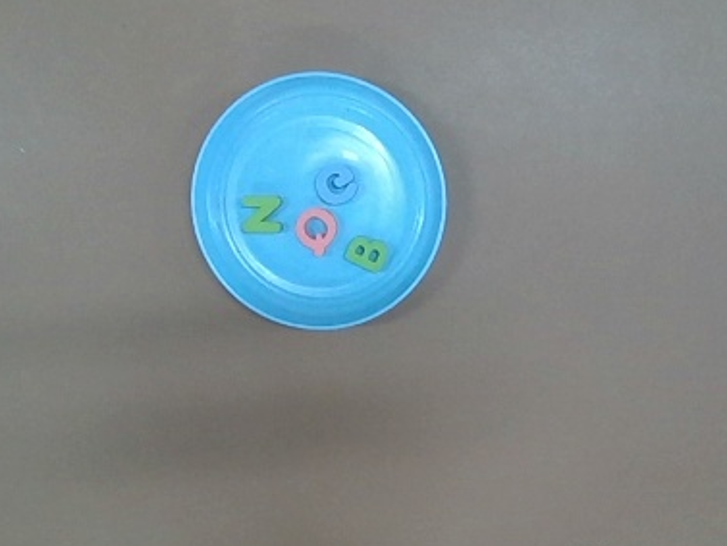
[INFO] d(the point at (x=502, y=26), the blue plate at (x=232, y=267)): 283 millimetres
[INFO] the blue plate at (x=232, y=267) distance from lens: 603 millimetres
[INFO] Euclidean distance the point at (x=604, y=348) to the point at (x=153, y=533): 422 millimetres
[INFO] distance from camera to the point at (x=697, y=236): 585 millimetres
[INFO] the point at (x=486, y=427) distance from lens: 620 millimetres
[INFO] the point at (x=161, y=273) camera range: 626 millimetres
